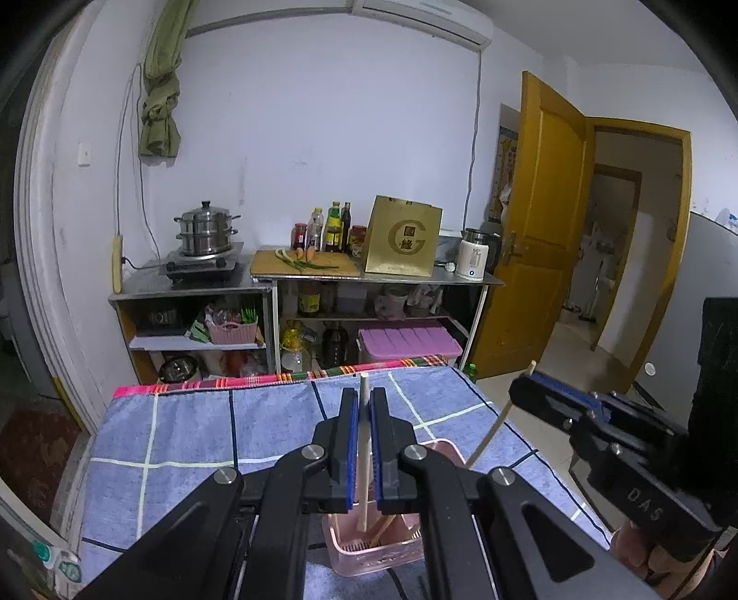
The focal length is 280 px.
**what is distance between the yellow door at (540, 231) and the pale wooden chopstick at (363, 457)
I need it in mm. Use a full sentence.**
Between the yellow door at (540, 231) and the pale wooden chopstick at (363, 457), the distance is 1711 mm.

**Is the pale wooden chopstick at (363, 457) nearer to the camera than the blue checked cloth at (208, 429), or the other way round? Use a full sentence.**
For the blue checked cloth at (208, 429) versus the pale wooden chopstick at (363, 457), closer to the camera is the pale wooden chopstick.

**How much distance separates the camera from the yellow door at (540, 231), in mm? Use a full sentence.**
The camera's distance to the yellow door at (540, 231) comes out to 1360 mm.

**Where along the depth axis is the pink utensil caddy at (369, 552), counting from the camera, in mm? Use a full sentence.**
By my estimate, the pink utensil caddy at (369, 552) is 195 mm from the camera.

**How far from the camera would you say the steamer pot at (205, 229) is, in mm? Use a full sentence.**
The distance from the camera to the steamer pot at (205, 229) is 984 mm.

